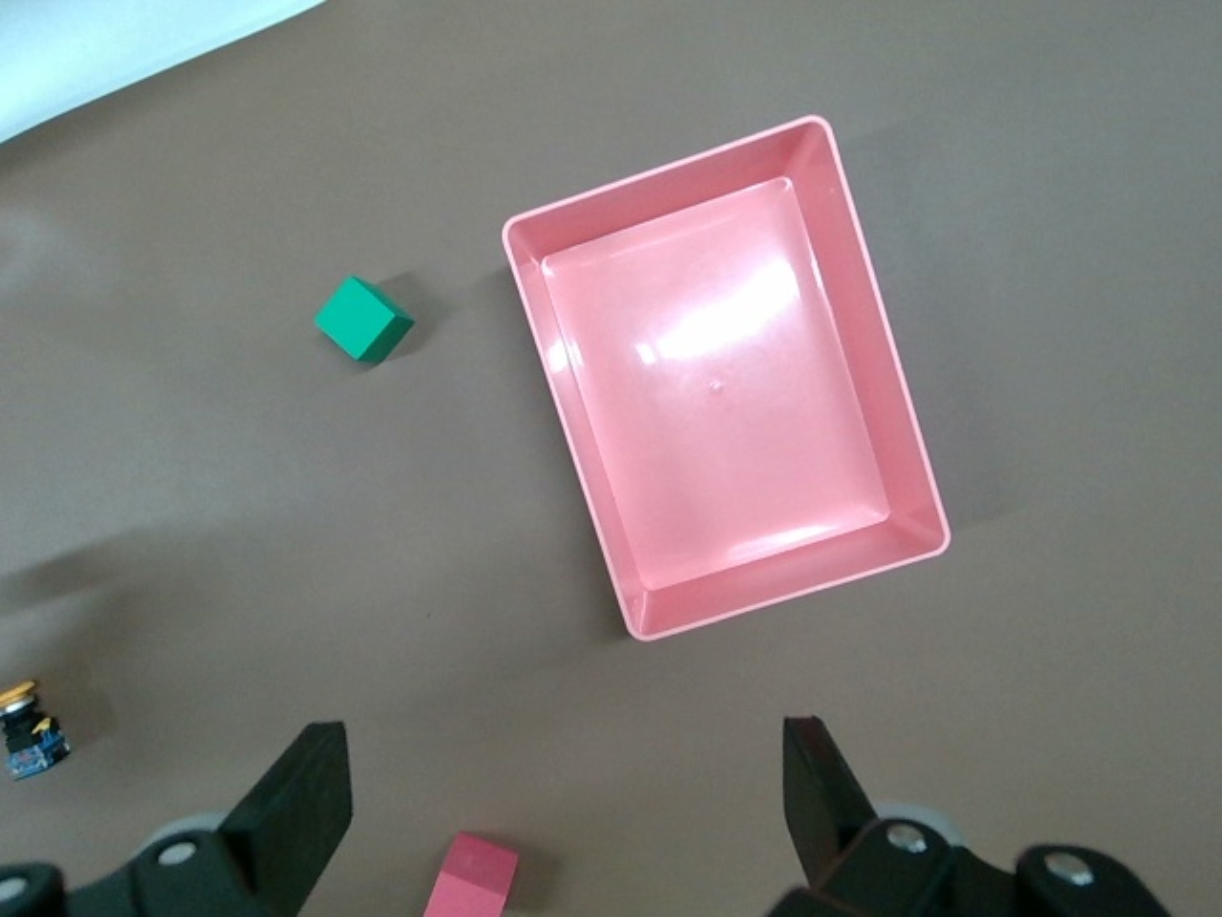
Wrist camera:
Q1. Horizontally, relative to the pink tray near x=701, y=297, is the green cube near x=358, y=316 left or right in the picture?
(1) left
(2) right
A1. 1

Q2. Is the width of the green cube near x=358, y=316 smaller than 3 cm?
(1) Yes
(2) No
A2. 2

